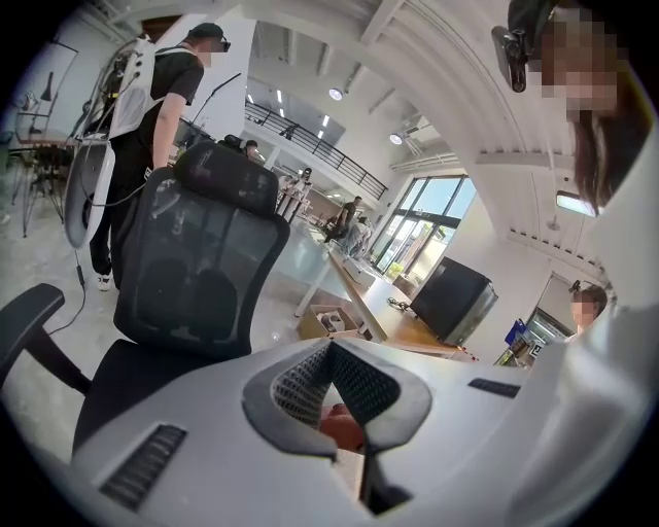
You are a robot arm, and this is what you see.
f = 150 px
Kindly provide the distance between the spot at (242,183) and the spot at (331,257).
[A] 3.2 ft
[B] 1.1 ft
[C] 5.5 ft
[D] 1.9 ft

A

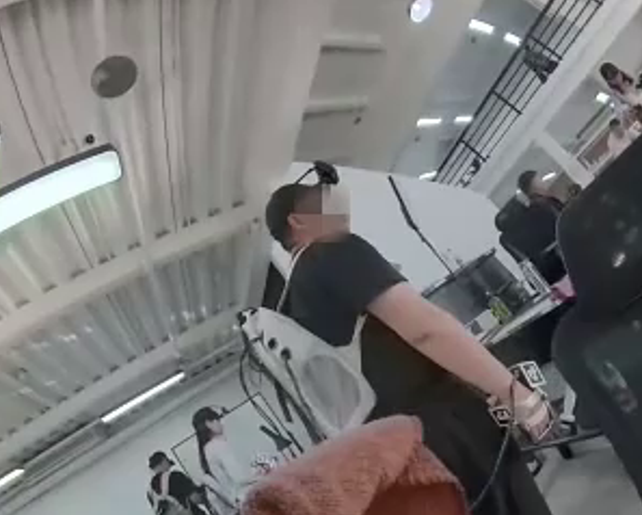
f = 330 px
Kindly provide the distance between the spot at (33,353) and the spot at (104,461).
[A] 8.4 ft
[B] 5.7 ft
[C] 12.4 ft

A

